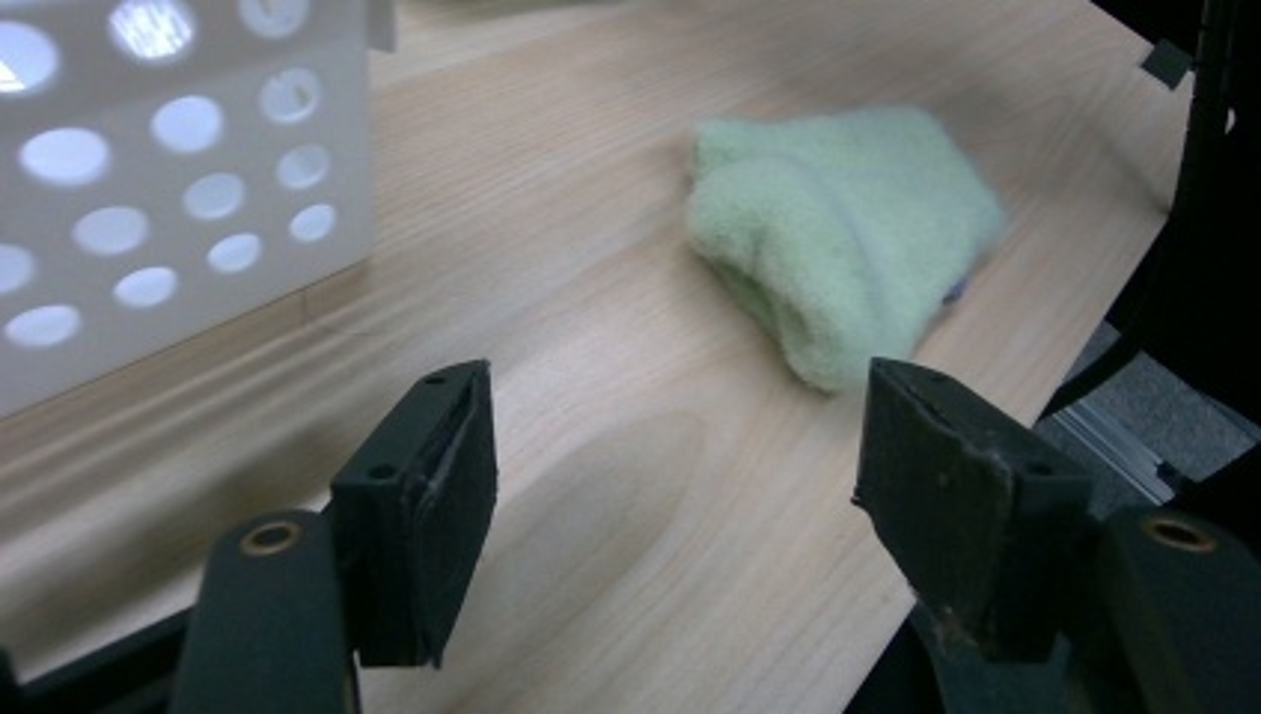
[request] Looking at this image, is the green fabric at x=846, y=215 too wide for a gripper whose fingers open to 100 mm?
1. Yes
2. No
[reply] 2. No
[request] The white basket at x=185, y=168 stays put while the green fabric at x=846, y=215 is moved to it. Is that move closer to the camera or farther from the camera?
1. farther
2. closer
[reply] 2. closer
[request] right or left: where does the white basket at x=185, y=168 have to go to get to the green fabric at x=846, y=215?
1. left
2. right
[reply] 2. right
